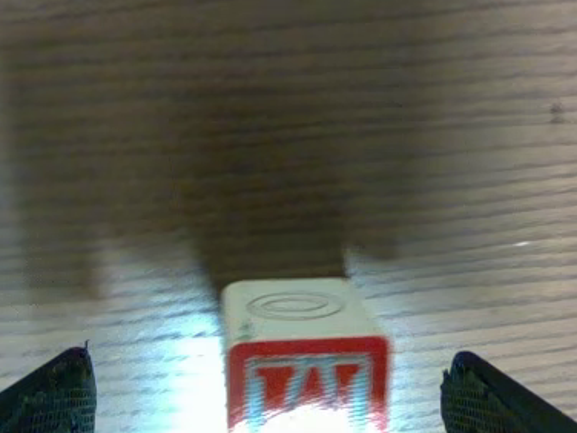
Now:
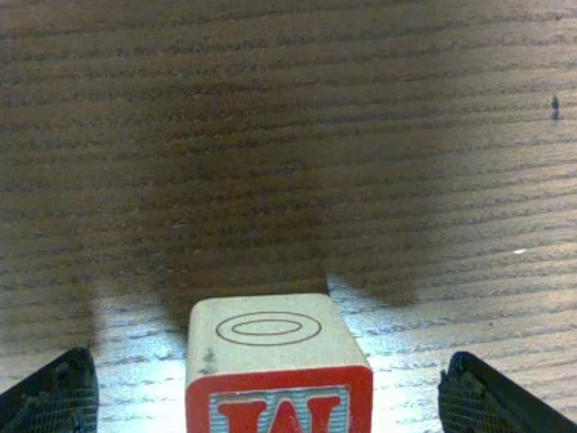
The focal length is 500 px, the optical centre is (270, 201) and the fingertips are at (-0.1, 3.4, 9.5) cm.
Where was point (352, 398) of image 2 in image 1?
[371, 366]
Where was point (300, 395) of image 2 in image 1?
[325, 362]
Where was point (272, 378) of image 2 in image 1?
[300, 346]
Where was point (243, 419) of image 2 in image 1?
[276, 382]
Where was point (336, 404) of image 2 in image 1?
[358, 371]
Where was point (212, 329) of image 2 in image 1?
[245, 306]
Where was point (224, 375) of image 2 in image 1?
[259, 343]
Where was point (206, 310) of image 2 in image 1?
[238, 291]
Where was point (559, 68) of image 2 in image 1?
[559, 77]
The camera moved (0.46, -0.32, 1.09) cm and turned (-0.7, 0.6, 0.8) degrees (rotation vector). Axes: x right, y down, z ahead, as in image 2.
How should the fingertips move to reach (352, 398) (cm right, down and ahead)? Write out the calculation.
Match in image 1: (371, 366)
Lens distortion: small
Without the rotation = (371, 366) rotated by (0.7, -0.6, -0.8) degrees = (367, 358)
Shift in y = 358 − 398 = -40 px
Pixels from centre = 358 − 201 = 157 px
Depth = (focal length × move down − pixels from centre × move ahead) / shift = (500 × (-0.32) − 157 × 1.09) / (-40) = (-160 − 171.13) / (-40) = -331.13 / (-40) = 8.3 cm
Right of the camera = (x − centre x) × depth / focal length = (352 − 270) × 8.3 / 500 = 1.4 cm
Down from the camera = (y − centre y) × depth / focal length = (398 − 201) × 8.3 / 500 = 3.3 cm
Offset = (right, down, depth) − fingertips = (1.4, 3.3, 8.3) − (-0.1, 3.4, 9.5) = (1.5, -0.1, -1.2) cm
Between the fingers? yes
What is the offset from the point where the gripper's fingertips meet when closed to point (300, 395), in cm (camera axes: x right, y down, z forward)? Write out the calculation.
Match in image 1: (325, 362)
Lens distortion: small
Without the rotation = (325, 362) rotated by (0.7, -0.6, -0.8) degrees = (322, 354)
Shift in y = 354 − 395 = -41 px
Pixels from centre = 354 − 201 = 153 px
Depth = (focal length × move down − pixels from centre × move ahead) / shift = (500 × (-0.32) − 153 × 1.09) / (-41) = (-160 − 166.77) / (-41) = -326.77 / (-41) = 8.0 cm
Right of the camera = (x − centre x) × depth / focal length = (300 − 270) × 8.0 / 500 = 0.5 cm
Down from the camera = (y − centre y) × depth / focal length = (395 − 201) × 8.0 / 500 = 3.1 cm
Offset = (right, down, depth) − fingertips = (0.5, 3.1, 8.0) − (-0.1, 3.4, 9.5) = (0.6, -0.3, -1.5) cm
Between the fingers? yes
